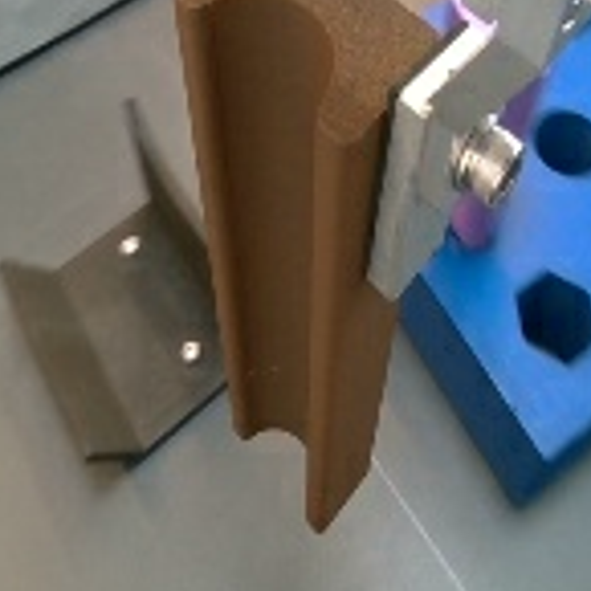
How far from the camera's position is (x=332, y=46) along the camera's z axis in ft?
0.39

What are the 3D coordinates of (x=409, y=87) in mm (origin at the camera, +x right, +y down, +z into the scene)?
(19, -26, 108)

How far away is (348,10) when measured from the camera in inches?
4.81

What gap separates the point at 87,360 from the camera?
14.47 inches

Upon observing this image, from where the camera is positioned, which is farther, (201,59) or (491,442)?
(491,442)

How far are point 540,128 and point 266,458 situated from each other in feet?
0.75

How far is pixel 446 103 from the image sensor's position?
0.340 ft

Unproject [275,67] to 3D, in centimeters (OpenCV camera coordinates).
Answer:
(-0.4, -3.6, 13.5)

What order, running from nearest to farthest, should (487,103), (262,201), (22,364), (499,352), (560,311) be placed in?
(487,103)
(262,201)
(499,352)
(560,311)
(22,364)

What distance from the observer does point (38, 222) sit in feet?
1.43

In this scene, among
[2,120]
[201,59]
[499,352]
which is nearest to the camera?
[201,59]

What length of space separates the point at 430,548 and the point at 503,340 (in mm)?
89

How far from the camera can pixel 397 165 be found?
11.3cm

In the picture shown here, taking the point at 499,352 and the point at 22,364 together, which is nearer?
the point at 499,352

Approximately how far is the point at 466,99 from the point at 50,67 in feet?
1.55

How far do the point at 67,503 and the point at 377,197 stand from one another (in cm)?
28.2

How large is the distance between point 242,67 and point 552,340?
29.0 centimetres

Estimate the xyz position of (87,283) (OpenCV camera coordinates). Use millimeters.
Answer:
(-132, -6, 402)

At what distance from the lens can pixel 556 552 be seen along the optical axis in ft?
1.08

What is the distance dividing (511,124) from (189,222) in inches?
6.83

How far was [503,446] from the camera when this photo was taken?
32.9 centimetres

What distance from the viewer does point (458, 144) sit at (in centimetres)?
10.6
